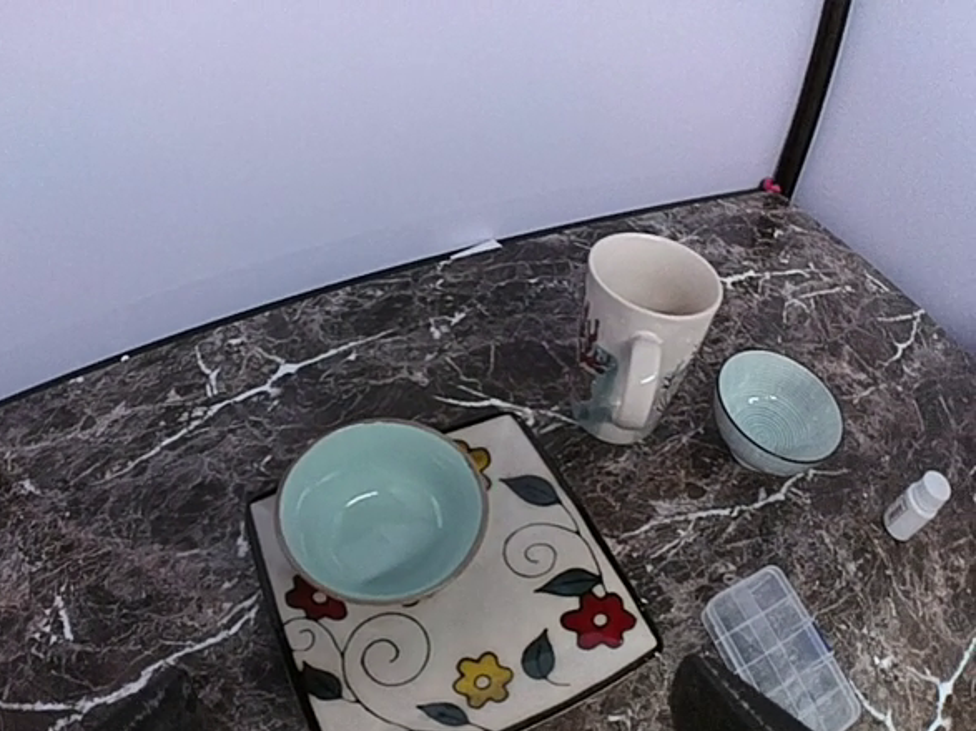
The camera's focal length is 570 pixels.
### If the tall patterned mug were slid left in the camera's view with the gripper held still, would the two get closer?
yes

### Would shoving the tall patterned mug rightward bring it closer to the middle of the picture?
no

